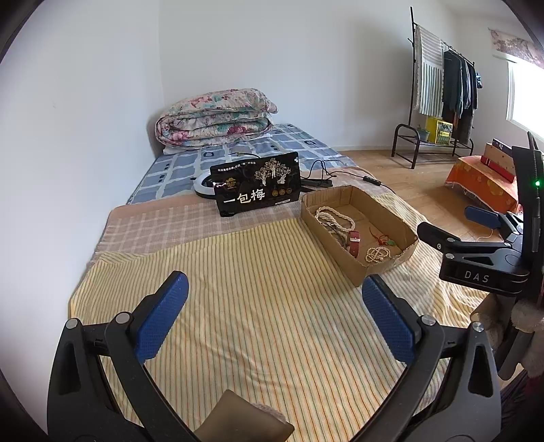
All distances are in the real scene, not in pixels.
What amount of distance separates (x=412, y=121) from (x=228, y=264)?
234.2 centimetres

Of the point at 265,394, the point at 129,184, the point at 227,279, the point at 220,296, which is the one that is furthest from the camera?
the point at 129,184

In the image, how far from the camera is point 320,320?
309mm

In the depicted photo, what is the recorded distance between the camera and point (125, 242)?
0.468m

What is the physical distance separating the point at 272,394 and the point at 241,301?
17.4 cm

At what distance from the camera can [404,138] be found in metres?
1.682

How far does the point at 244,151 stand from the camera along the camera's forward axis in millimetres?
1055

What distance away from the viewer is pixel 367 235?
1.516 ft

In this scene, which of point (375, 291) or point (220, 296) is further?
point (220, 296)

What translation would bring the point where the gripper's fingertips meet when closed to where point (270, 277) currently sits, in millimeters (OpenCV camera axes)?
(-5, 85, 257)

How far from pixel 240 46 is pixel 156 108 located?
81.1 centimetres

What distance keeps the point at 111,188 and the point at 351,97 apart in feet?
6.634

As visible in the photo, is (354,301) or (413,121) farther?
(413,121)

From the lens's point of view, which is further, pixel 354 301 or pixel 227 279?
pixel 227 279

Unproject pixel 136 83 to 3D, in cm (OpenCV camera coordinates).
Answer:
(-72.7, -70.0, 77.3)

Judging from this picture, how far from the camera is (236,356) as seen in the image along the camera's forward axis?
0.262m

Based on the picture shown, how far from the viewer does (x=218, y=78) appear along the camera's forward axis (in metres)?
1.353

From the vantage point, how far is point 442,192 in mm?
1286

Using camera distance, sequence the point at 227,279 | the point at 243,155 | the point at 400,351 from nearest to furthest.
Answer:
the point at 400,351, the point at 227,279, the point at 243,155

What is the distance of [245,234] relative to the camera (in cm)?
49.6

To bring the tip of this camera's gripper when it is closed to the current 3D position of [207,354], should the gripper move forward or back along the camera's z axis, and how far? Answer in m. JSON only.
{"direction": "forward", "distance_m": 0.131}

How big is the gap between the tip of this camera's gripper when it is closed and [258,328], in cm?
22.9

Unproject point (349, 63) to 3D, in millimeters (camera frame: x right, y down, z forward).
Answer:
(708, -1412, 1485)

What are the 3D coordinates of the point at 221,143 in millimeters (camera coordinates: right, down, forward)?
(-316, -436, 1199)

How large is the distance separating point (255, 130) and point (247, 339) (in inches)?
46.38

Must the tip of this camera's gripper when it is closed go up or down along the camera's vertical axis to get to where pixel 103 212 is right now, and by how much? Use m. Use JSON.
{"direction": "up", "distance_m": 0.043}

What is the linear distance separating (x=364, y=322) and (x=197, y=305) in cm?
29.3
